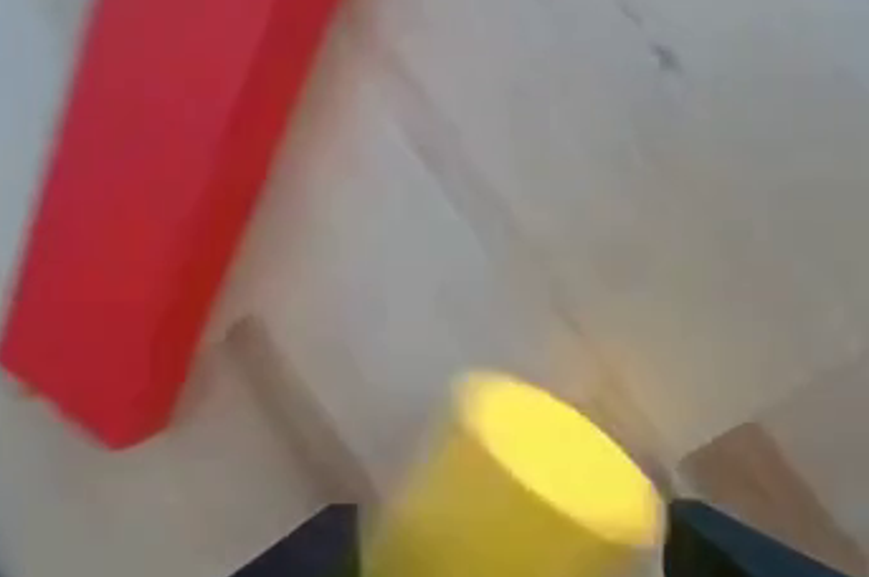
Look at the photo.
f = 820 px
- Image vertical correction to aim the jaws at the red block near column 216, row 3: up
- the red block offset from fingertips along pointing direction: 2.4 cm
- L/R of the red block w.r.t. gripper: left
